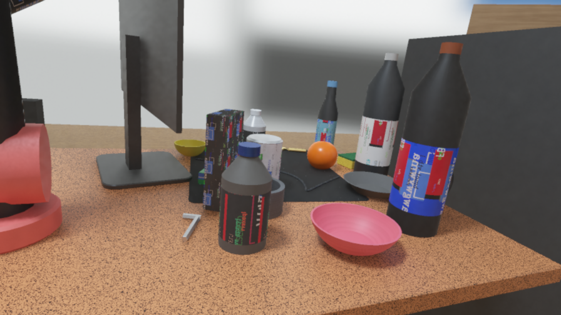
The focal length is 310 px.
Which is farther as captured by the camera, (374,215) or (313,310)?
(374,215)

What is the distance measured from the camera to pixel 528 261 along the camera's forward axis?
0.485m

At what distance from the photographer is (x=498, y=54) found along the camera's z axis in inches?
30.57

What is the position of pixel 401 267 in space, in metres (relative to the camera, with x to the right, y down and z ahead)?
(0.167, 0.152, 0.435)

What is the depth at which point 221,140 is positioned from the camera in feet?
1.659

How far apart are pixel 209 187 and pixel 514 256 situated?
500 millimetres

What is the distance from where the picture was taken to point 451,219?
613mm

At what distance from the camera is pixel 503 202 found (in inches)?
30.14

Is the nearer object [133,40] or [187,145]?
[133,40]

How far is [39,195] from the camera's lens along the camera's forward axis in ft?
1.299

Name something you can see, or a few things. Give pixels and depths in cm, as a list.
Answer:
- bowl (355, 228): 51.7 cm
- box (220, 151): 51.1 cm
- bottle (430, 145): 48.7 cm
- hex key (192, 225): 47.2 cm

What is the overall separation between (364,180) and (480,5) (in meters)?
0.940

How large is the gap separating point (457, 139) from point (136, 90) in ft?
1.936

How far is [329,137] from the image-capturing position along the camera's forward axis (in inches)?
37.71

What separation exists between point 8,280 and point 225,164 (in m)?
0.295

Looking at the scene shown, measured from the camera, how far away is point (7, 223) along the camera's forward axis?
1.241ft

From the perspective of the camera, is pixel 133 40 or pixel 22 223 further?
pixel 133 40

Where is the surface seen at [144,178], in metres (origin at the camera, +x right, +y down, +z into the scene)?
(-0.271, 0.042, 0.628)
